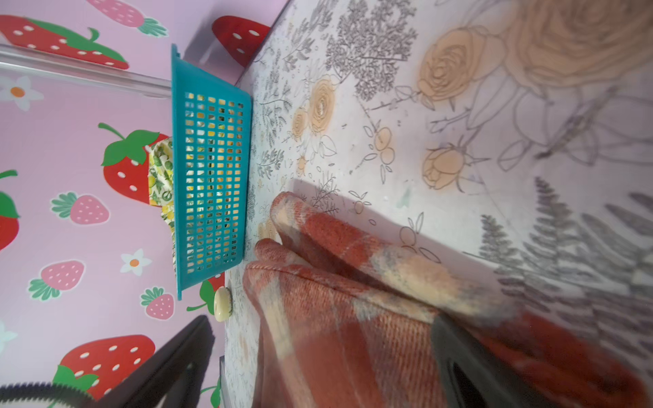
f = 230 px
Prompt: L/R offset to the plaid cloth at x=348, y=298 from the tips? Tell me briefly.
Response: 1.5 cm to the right, roughly.

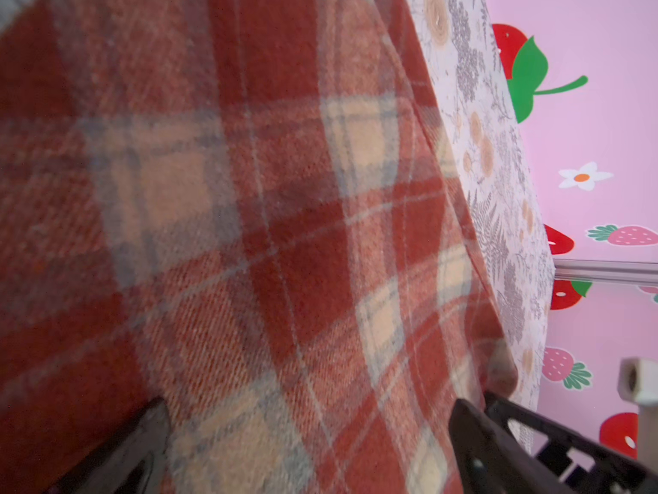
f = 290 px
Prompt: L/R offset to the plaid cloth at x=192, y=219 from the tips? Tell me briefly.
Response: 3.9 cm to the left, roughly.

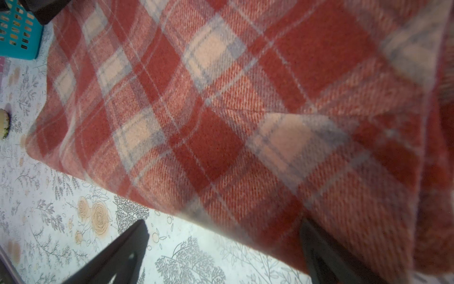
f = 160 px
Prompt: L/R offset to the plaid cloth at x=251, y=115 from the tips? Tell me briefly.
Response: 1.9 cm to the right, roughly.

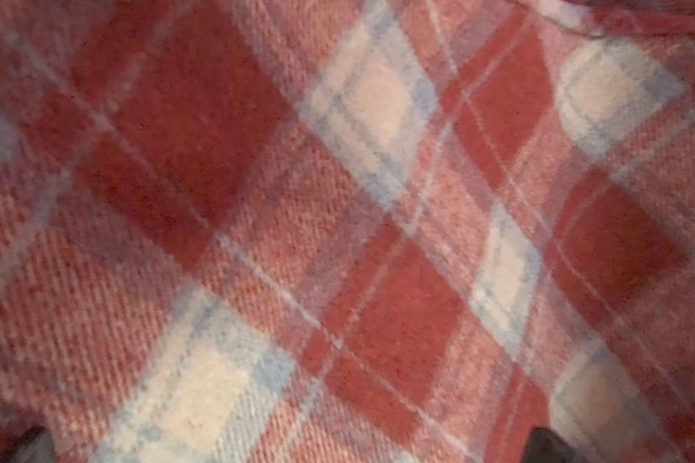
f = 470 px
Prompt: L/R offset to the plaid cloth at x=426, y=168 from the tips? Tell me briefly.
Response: 4.7 cm to the right, roughly.

